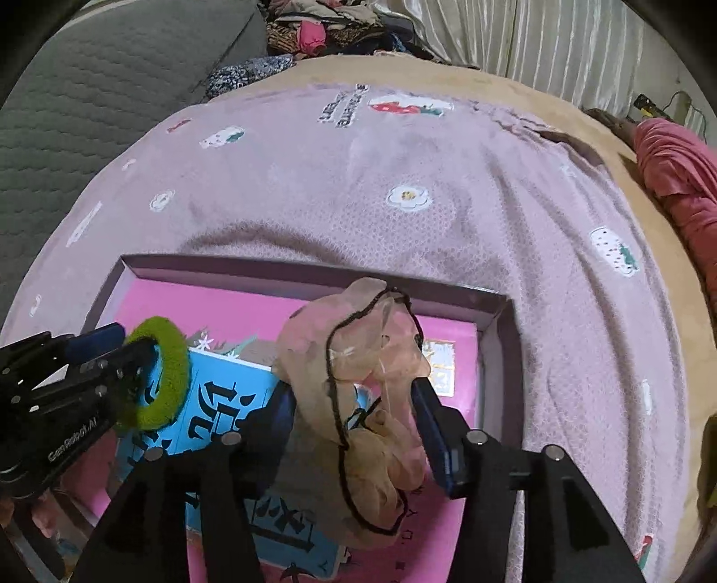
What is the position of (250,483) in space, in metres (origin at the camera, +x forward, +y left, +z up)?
(0.063, 0.030, -0.048)

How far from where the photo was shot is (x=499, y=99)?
45.1 cm

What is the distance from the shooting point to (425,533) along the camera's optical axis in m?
0.104

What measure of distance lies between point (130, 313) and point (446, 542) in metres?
0.274

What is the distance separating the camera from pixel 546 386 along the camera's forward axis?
131 mm

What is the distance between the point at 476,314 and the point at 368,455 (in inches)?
4.06

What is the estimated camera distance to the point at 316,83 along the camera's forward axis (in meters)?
0.428

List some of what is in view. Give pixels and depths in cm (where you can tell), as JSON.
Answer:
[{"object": "pink sheer scrunchie", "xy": [359, 395]}, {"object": "green hair tie", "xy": [164, 372]}, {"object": "thin black elastic", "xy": [334, 390], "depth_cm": 9.9}, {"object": "grey quilted headboard", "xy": [90, 90]}, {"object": "beige bed", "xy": [448, 85], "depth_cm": 47.5}]

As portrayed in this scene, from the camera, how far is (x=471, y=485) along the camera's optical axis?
0.060m

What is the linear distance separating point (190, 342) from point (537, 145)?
48.5 centimetres

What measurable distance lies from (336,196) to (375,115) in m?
0.208

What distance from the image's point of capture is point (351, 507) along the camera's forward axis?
84mm

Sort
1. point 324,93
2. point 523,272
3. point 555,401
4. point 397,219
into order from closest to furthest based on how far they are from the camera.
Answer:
point 555,401 < point 523,272 < point 397,219 < point 324,93

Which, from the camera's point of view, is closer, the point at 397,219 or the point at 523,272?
the point at 523,272

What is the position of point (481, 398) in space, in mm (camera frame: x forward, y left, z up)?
(136, -69, -47)

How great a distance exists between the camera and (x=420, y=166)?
23.1 cm

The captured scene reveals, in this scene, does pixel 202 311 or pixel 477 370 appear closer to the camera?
pixel 477 370

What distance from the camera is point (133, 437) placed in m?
0.129
